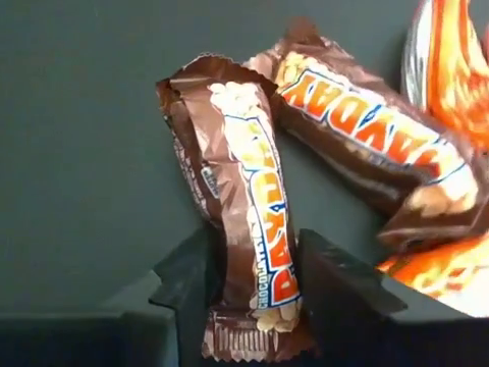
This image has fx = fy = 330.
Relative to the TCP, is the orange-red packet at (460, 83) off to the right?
yes

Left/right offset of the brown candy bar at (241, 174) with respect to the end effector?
0.7 cm to the left

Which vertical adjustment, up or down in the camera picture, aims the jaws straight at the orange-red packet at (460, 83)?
up

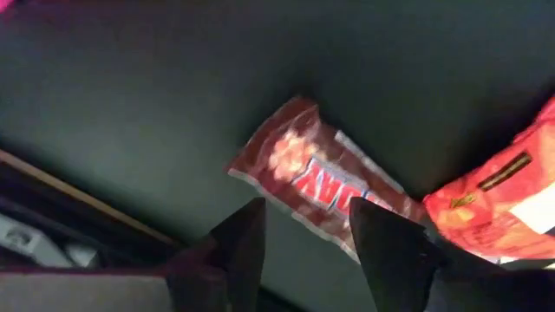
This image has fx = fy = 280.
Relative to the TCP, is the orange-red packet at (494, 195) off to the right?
yes

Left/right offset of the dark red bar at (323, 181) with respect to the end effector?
0.8 cm to the right

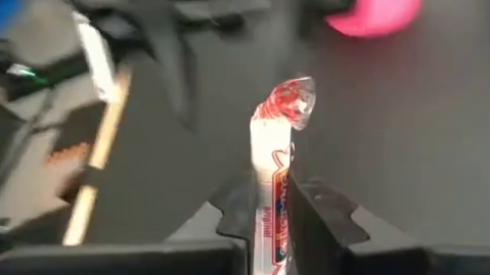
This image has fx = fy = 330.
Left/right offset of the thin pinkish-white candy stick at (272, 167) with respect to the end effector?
0.2 cm to the left

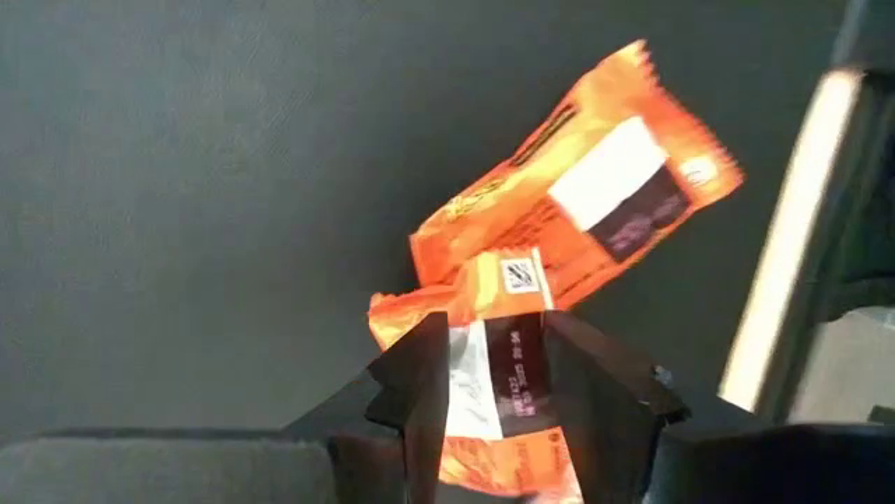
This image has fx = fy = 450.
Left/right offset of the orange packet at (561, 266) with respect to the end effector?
2.0 cm to the right

